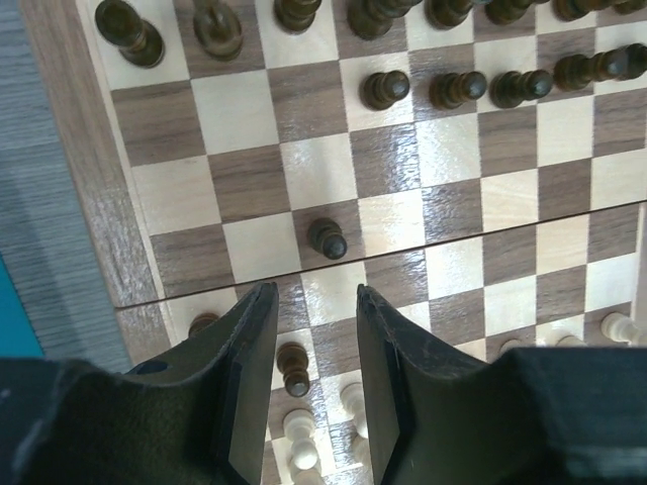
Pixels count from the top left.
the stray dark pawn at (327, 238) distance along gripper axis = 2.1 centimetres
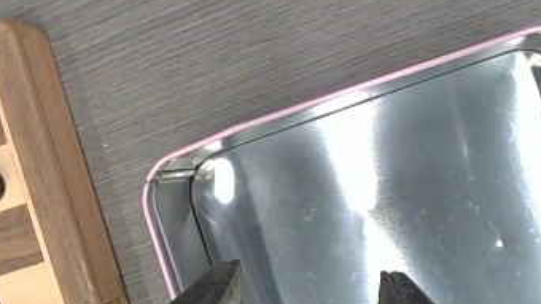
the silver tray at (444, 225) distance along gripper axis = 9.5 centimetres
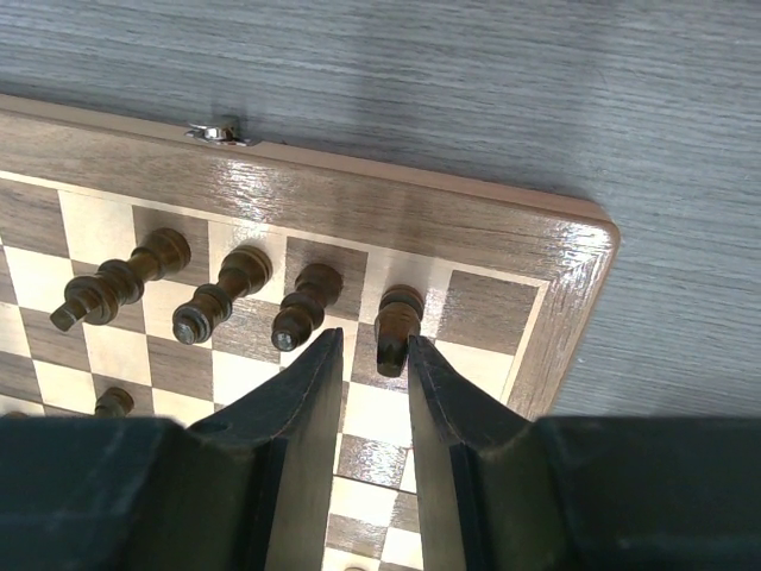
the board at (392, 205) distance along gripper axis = 4.0 centimetres
